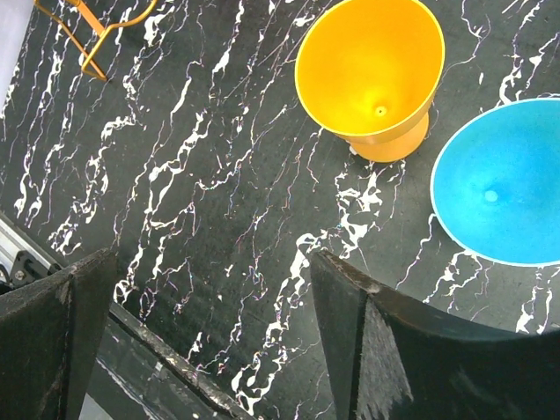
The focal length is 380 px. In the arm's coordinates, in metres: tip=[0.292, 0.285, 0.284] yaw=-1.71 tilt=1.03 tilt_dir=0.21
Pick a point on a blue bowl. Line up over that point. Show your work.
Blue bowl: at (517, 180)
Going straight down, the gripper lands at: (349, 244)
Gap right in the image: about 0.131 m
Gap up in the image: about 0.047 m
Image right, in the arm's axes = (cos(yaw), sin(yaw)) = (cos(-1.71), sin(-1.71)) = (-0.139, -0.990)
Image up, in the arm's axes = (-sin(yaw), cos(yaw)) = (0.990, -0.139)
Move = gap right * image right + gap up * image up = 0.131 * (-0.139, -0.990) + 0.047 * (0.990, -0.139) = (0.028, -0.136) m
Target = tip + move = (0.292, 0.285) + (0.028, -0.136) = (0.320, 0.149) m
Distance to move = sqrt(0.028^2 + (-0.136)^2) = 0.139 m
Lined up to begin with (within 0.02 m)? 0.139 >= 0.02, so no
